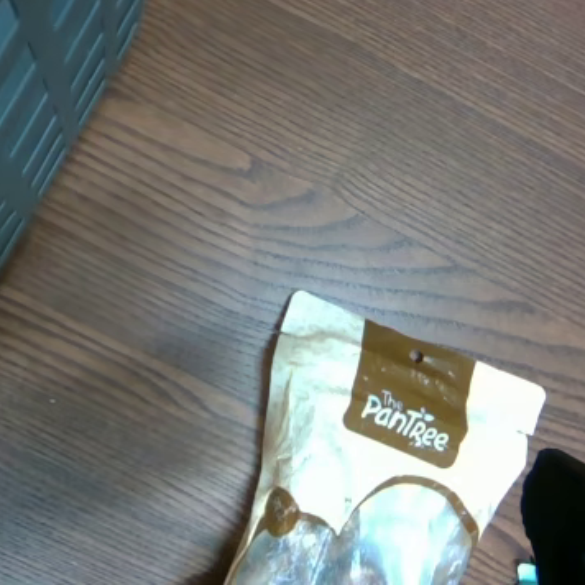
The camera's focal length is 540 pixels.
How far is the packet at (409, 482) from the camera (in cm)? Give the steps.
True size: about 13.1 cm
Edge pixels: (265, 437), (493, 509)
Size in the image = sqrt((493 - 265)^2 + (509 - 437)^2) = 239 px
Depth = focal length * true size / size in the image = 540 * 13.1 / 239 = 29.6 cm
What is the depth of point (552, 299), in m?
0.315
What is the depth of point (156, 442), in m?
0.282
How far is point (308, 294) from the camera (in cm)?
29.6
